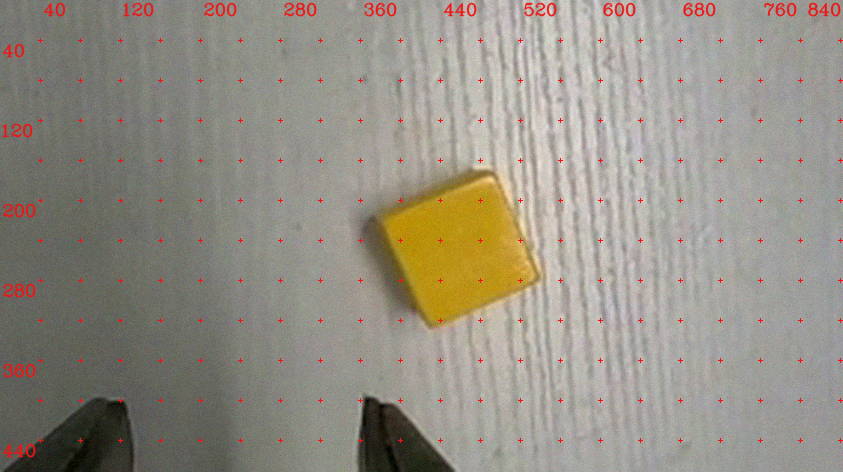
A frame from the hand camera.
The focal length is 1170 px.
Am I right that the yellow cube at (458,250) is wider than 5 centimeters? no
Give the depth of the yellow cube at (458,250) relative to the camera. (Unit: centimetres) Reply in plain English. The camera depth at the yellow cube at (458,250) is 23.4 centimeters.
